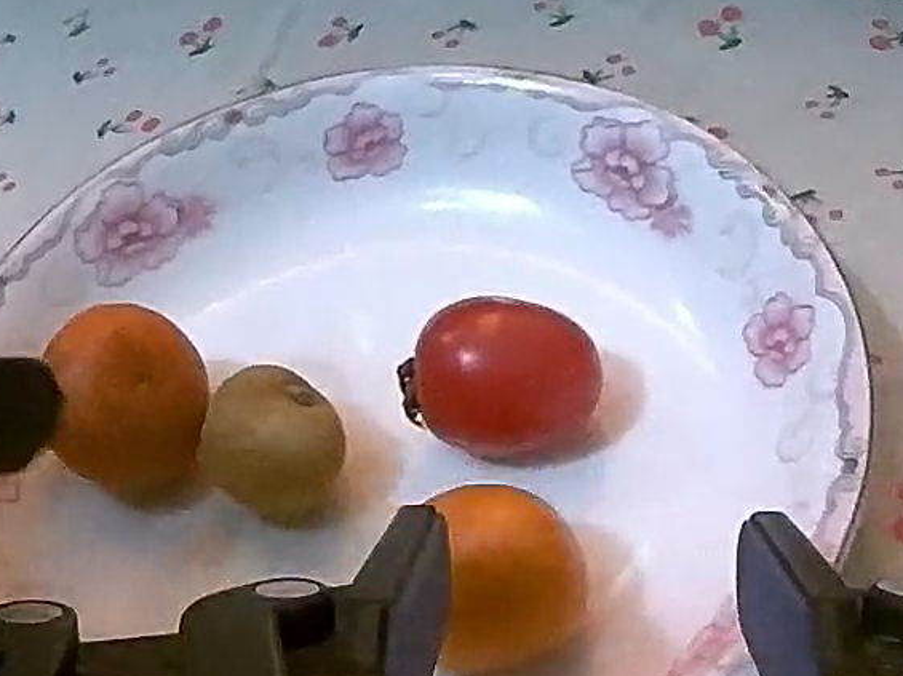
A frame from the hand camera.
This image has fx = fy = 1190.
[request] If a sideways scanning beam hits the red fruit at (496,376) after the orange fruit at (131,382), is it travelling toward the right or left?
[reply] right
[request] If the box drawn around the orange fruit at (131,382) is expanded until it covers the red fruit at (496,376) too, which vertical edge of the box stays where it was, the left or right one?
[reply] left
